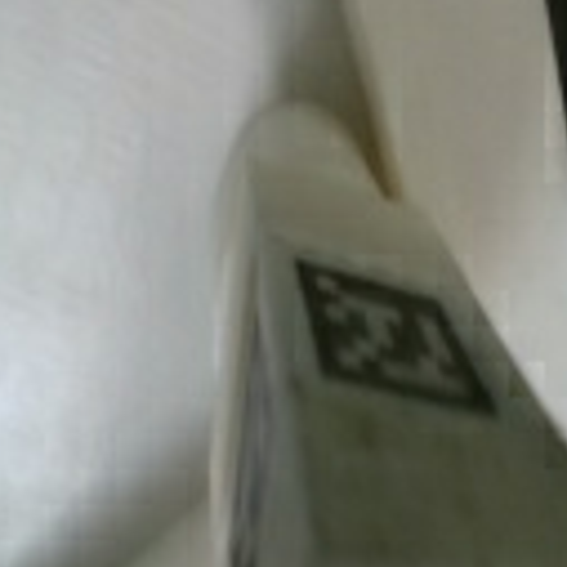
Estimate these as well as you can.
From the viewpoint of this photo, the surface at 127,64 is 13 cm away.
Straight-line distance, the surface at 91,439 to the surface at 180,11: 5 cm.
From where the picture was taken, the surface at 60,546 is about 15 cm away.
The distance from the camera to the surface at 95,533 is 15 cm.
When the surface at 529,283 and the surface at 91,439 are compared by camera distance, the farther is the surface at 91,439.
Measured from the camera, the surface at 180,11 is 13 cm away.
